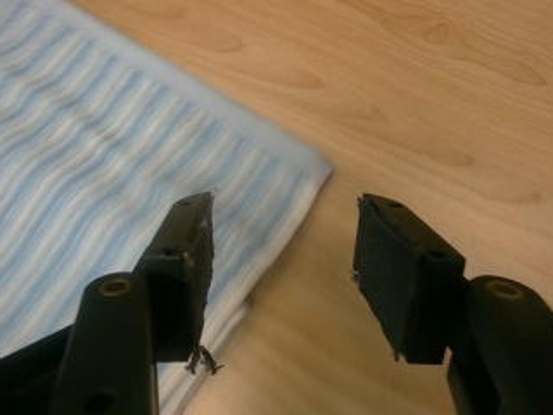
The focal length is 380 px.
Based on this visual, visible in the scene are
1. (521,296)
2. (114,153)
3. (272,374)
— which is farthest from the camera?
(114,153)

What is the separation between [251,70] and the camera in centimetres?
20.4

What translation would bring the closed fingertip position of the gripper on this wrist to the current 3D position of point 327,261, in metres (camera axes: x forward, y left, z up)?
(0.066, -0.023, -0.019)

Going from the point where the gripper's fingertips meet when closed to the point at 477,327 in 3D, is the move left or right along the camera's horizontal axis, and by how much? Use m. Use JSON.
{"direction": "right", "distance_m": 0.033}

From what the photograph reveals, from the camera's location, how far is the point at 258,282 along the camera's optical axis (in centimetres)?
17.6

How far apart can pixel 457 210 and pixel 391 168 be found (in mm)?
36

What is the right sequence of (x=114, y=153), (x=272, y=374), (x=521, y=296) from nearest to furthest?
(x=521, y=296), (x=272, y=374), (x=114, y=153)

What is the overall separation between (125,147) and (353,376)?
15.5 cm

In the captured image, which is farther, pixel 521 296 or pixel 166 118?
pixel 166 118

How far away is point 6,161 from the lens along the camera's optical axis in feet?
0.61

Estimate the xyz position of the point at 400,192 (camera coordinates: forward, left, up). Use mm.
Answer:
(187, -59, 7)

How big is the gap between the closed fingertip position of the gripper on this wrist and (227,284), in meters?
0.07

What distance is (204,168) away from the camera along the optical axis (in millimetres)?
190

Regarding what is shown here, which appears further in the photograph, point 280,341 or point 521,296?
point 280,341

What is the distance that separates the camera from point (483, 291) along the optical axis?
0.229ft

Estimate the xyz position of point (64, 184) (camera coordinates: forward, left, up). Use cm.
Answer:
(18.4, 10.8, 1.2)

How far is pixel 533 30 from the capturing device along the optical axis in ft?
0.68

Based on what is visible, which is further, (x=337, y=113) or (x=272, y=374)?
(x=337, y=113)

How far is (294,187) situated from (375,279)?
0.329 feet

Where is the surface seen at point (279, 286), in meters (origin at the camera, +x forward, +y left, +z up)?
(0.176, -0.001, -0.037)

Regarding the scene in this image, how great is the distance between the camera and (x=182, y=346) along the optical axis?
0.08 metres

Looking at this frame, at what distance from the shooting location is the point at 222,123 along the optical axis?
7.71 inches

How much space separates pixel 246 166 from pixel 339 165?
0.153 ft

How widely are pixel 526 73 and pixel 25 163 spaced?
0.865 feet

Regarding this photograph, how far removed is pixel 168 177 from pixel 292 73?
8.7 centimetres

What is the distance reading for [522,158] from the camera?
7.51 inches

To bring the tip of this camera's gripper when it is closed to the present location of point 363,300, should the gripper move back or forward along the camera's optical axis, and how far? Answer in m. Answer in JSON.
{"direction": "forward", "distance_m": 0.062}
